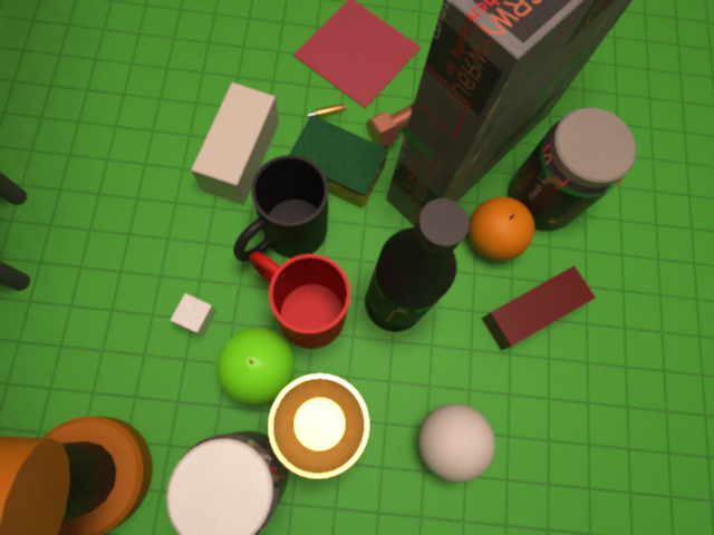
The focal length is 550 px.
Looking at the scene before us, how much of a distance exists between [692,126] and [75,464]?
27.48 inches

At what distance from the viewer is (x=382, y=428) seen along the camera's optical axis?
512mm

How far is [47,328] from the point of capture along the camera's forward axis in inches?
20.40

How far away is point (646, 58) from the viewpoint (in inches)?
25.37

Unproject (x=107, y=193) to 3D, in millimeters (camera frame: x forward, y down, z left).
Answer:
(558, -76, 255)

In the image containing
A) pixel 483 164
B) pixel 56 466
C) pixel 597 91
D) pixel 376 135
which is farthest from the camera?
pixel 597 91

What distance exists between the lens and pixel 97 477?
1.371ft

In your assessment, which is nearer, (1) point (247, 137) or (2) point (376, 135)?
(1) point (247, 137)

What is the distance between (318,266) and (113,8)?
0.406m

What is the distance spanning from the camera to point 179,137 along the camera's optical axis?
0.580m

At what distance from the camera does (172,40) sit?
61.1 cm

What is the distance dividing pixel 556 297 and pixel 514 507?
0.654 feet

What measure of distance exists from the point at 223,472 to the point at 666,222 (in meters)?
0.514

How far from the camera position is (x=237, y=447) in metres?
0.368

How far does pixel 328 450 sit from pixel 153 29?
49.4 cm

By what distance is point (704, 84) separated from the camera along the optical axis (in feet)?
2.098

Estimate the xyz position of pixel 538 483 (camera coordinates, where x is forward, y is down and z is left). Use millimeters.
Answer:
(508, 201, -169)

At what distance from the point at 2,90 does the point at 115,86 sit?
0.117 metres

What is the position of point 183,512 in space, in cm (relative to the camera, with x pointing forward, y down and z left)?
(35.5, 16.0, 11.3)

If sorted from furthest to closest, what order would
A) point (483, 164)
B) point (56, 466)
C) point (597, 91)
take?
point (597, 91) → point (483, 164) → point (56, 466)

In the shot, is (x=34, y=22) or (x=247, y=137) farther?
(x=34, y=22)

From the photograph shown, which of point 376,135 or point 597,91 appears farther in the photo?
point 597,91

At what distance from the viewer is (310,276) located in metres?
0.513
